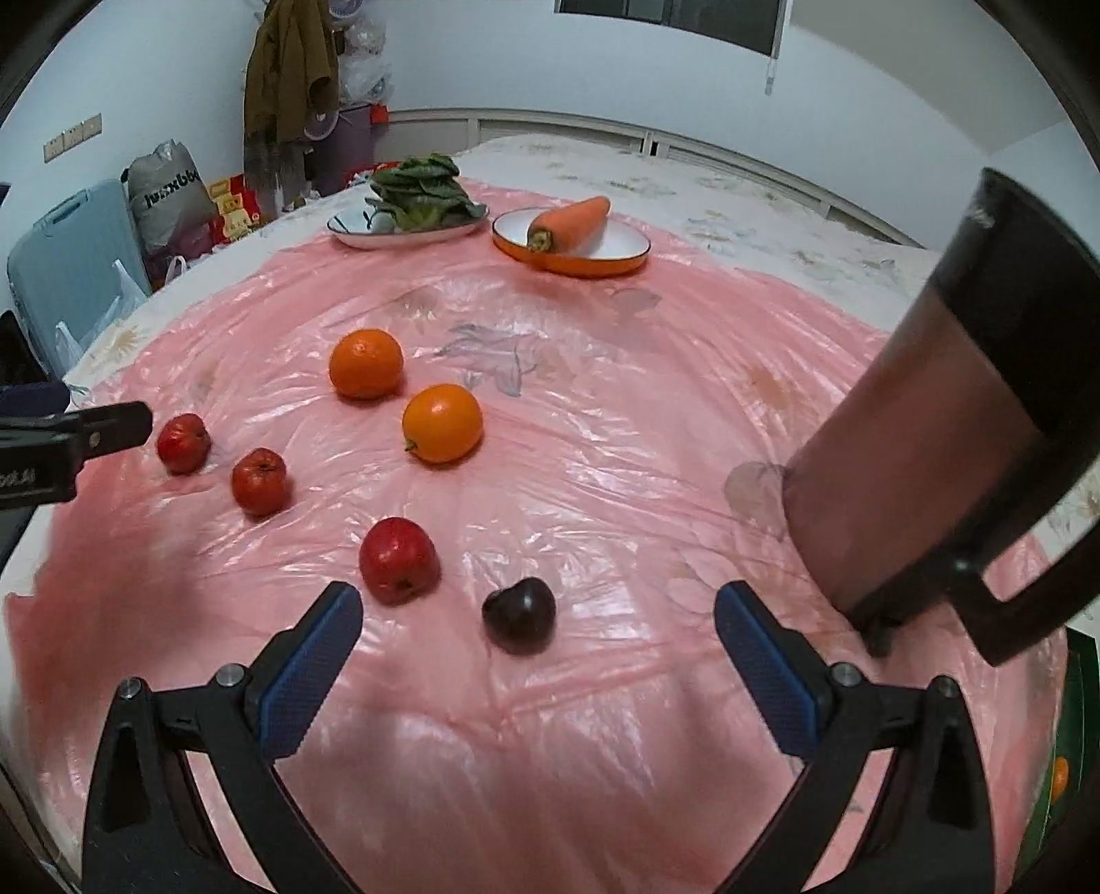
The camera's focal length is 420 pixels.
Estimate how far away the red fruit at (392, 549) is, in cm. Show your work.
Actual span ~ 3.4 cm
Endpoints: (379, 520), (415, 599)
Apparent span = sqrt((415 - 379)**2 + (599 - 520)**2) = 87 px
Depth = focal length * actual span / apparent span = 420 * 3.4 / 87 = 16.4 cm
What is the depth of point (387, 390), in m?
0.237
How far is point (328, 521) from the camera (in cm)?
18.1
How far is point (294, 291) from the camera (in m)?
0.300
